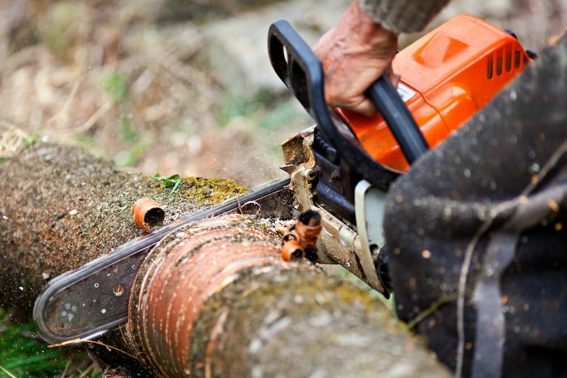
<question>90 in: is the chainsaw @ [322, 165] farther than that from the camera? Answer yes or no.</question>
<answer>no</answer>
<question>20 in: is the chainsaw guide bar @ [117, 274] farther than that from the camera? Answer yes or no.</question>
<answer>yes</answer>
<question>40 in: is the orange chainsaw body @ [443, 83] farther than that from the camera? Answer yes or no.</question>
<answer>yes</answer>
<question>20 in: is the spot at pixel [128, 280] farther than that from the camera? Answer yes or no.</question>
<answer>yes</answer>
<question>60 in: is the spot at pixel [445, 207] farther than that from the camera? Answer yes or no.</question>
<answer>no</answer>
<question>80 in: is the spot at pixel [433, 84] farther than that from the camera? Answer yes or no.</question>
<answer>no</answer>
